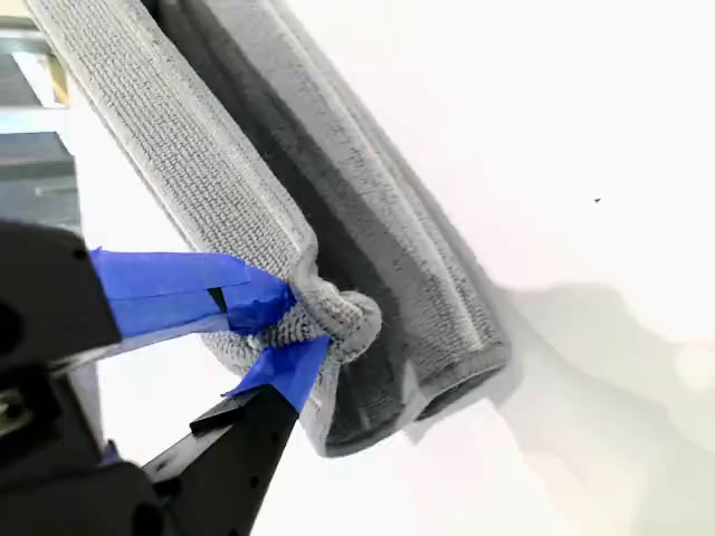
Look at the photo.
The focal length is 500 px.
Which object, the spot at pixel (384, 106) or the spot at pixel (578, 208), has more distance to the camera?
The spot at pixel (384, 106).
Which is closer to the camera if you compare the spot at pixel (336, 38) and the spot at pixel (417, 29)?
The spot at pixel (417, 29).
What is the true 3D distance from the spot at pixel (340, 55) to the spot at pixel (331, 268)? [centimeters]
8.3 cm.
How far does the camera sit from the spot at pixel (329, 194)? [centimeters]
18.6 cm.
